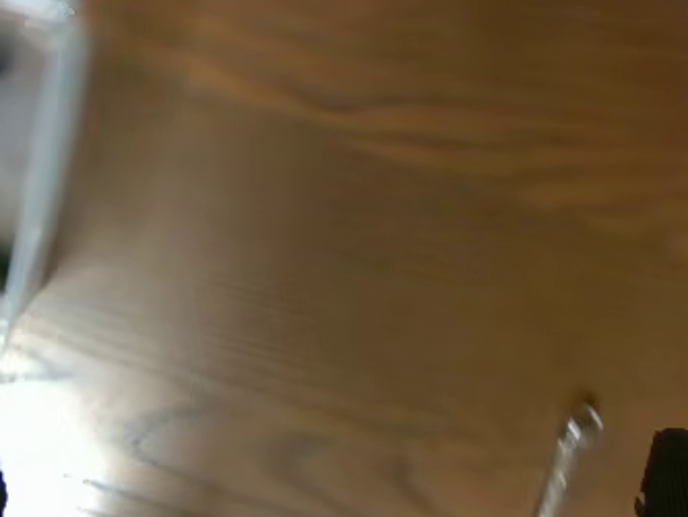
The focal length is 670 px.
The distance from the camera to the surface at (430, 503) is 451 millimeters.
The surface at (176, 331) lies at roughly 406 millimeters from the camera.
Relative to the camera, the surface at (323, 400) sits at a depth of 428 millimeters.
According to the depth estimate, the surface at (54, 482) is 408 millimeters from the camera.
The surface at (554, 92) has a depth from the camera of 422 millimeters.
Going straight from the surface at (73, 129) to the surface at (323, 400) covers 223 millimeters.
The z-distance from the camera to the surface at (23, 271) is 385 millimeters.
